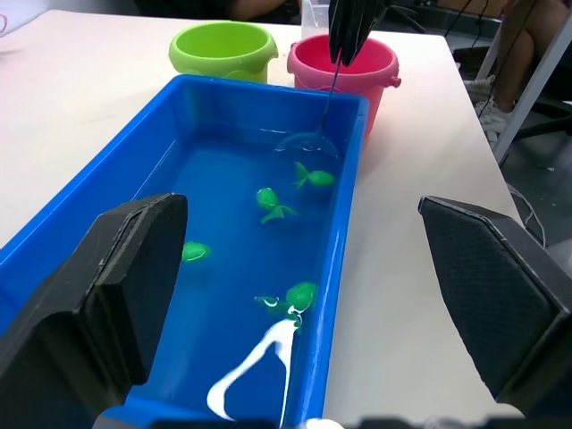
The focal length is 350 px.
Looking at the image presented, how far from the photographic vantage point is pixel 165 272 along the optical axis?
0.079 meters

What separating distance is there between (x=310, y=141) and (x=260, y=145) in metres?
0.052

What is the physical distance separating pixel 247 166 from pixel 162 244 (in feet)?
0.874

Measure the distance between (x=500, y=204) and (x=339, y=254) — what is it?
0.736ft

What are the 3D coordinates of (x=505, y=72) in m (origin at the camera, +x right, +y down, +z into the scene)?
(0.727, -0.460, 1.124)

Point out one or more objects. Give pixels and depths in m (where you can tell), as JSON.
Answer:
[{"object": "net", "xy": [307, 141]}, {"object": "green bucket", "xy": [222, 50], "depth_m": 0.412}]

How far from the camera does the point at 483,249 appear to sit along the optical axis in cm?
7.0

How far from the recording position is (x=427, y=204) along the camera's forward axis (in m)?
0.096

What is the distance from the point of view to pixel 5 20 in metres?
0.617

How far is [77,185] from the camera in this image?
0.225 m

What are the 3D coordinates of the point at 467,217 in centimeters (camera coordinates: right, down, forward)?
(4.1, 0.1, 7.7)

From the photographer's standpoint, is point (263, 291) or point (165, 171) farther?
point (165, 171)

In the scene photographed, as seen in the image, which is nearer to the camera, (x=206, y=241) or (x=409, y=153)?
(x=206, y=241)

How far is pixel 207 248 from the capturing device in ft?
0.857

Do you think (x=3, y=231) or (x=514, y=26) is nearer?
(x=3, y=231)

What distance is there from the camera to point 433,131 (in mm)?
409

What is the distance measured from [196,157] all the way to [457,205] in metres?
0.302

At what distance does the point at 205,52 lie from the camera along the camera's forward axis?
1.323 ft
